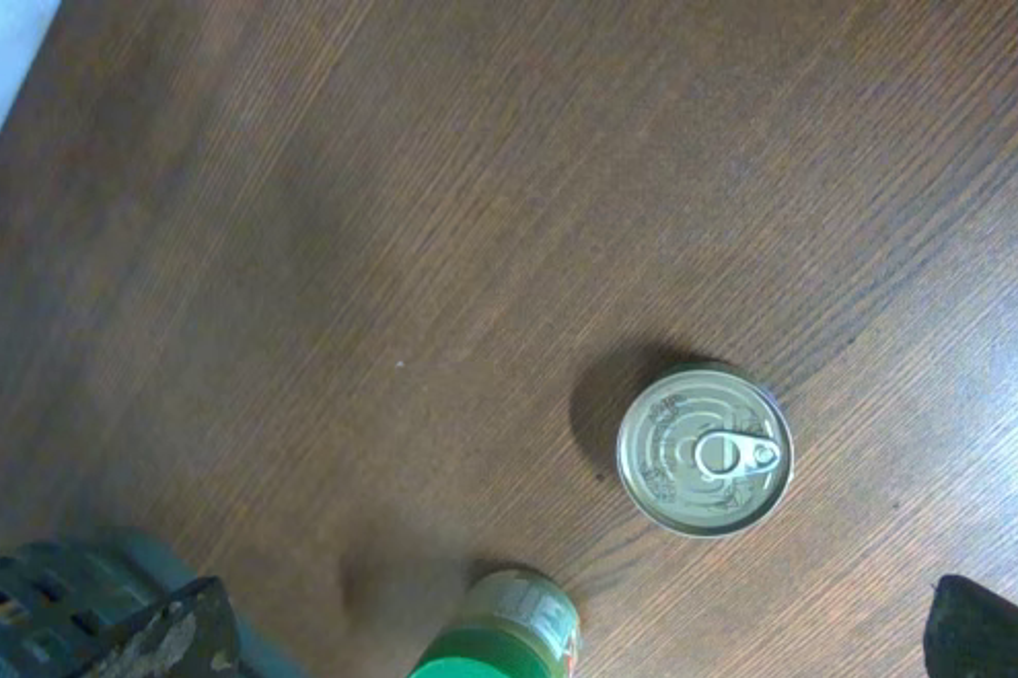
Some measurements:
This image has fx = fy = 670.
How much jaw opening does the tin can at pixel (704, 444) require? Close to 7.5 centimeters.
